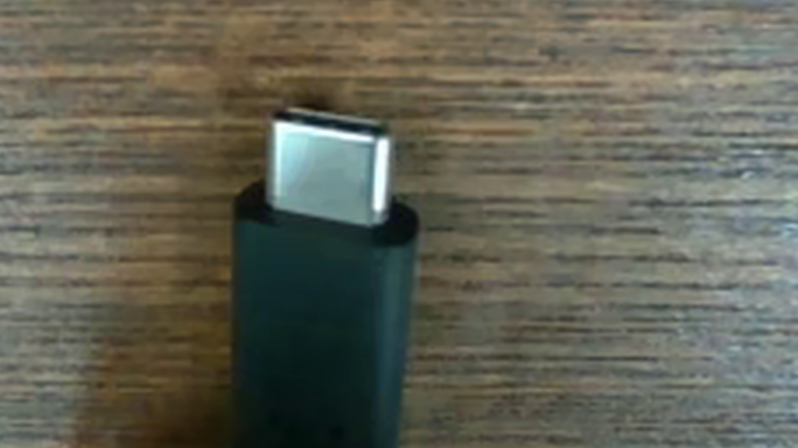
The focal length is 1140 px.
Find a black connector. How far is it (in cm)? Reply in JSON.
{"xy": [323, 229], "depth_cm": 7.4}
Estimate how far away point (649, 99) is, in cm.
7.3
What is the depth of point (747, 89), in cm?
7.2
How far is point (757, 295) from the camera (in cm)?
8.0
